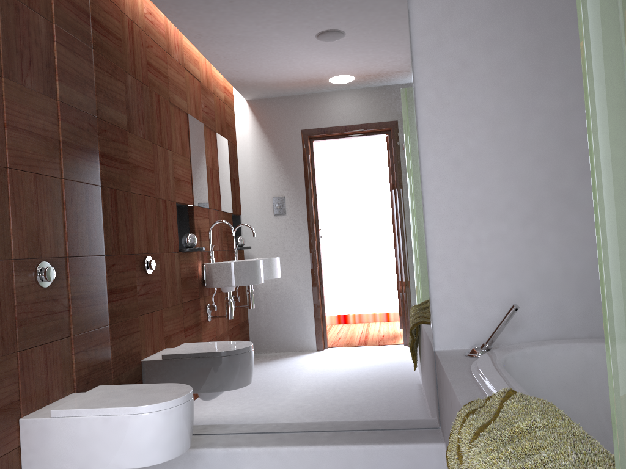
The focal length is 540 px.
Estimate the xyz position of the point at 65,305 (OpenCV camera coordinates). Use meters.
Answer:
(-0.98, 0.28, 2.15)

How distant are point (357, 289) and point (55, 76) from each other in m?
1.52

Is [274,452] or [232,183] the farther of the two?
[232,183]

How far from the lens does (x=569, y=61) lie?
2.25 metres

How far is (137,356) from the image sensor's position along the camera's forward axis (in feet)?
8.02

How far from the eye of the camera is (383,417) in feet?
7.54

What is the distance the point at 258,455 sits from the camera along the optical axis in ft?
7.23

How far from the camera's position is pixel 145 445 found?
5.88 ft

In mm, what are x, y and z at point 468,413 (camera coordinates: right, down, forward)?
(399, 458, 1389)

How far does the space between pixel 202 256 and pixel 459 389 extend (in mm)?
1258

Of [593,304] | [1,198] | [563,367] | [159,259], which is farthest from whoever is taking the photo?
[159,259]

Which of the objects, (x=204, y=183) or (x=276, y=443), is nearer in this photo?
(x=276, y=443)

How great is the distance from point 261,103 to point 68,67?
0.82 metres

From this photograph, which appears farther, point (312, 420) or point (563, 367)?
point (312, 420)

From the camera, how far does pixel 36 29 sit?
2092mm

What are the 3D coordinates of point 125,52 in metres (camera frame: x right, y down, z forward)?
(-0.86, -0.83, 2.48)

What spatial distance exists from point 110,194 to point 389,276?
1.31 m

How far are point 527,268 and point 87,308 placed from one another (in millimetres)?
1852

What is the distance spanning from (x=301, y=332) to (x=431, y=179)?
86 cm

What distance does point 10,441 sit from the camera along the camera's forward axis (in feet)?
5.88

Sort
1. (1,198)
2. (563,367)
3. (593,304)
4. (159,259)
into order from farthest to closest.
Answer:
(159,259) > (593,304) > (563,367) > (1,198)

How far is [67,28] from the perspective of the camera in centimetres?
230

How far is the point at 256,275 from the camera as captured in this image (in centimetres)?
238
